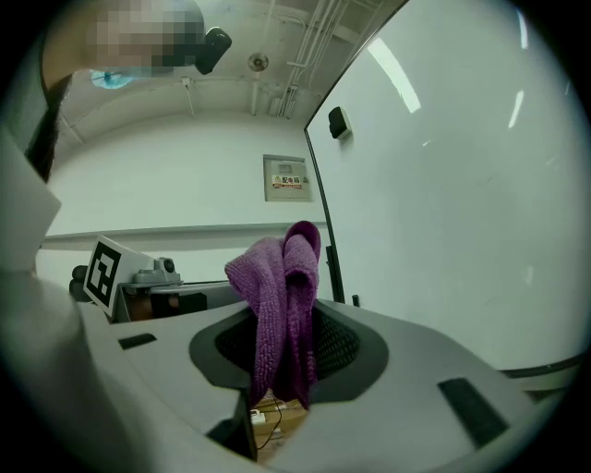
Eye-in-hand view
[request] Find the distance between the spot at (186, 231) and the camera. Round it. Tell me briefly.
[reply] Roughly 3 feet from the viewpoint.
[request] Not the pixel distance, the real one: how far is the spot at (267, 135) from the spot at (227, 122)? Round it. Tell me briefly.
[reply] I'd say 2 feet.
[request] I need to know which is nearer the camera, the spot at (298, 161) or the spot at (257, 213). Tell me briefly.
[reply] It's the spot at (257, 213).
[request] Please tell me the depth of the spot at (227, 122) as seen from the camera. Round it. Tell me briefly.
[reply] It's 4 feet away.
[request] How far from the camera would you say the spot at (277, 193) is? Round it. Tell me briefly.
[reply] Approximately 4 feet.
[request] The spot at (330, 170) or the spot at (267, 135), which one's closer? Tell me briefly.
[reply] That would be the spot at (330, 170).
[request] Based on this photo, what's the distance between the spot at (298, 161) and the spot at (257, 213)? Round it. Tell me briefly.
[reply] I get 3 feet.
